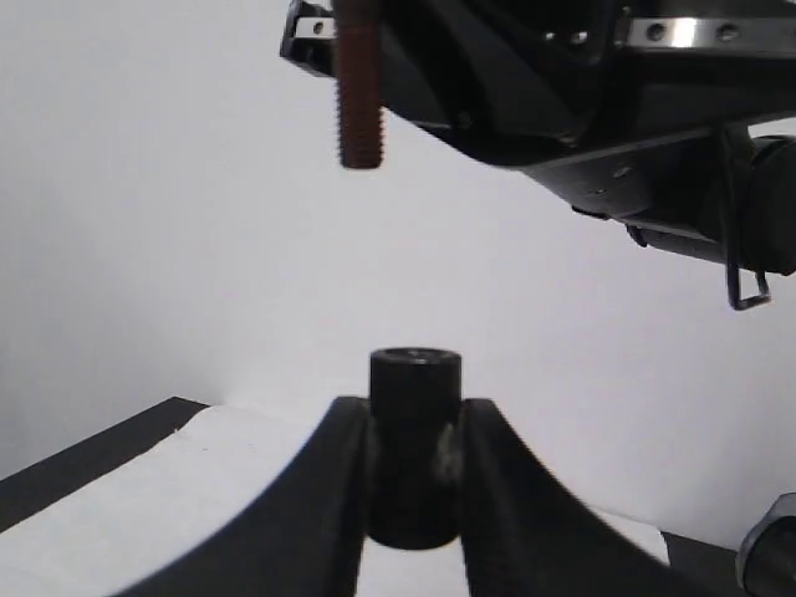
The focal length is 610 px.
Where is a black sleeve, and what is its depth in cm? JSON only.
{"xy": [416, 377], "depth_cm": 10.3}
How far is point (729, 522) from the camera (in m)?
0.71
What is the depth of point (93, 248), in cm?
83.7
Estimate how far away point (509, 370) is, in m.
0.73
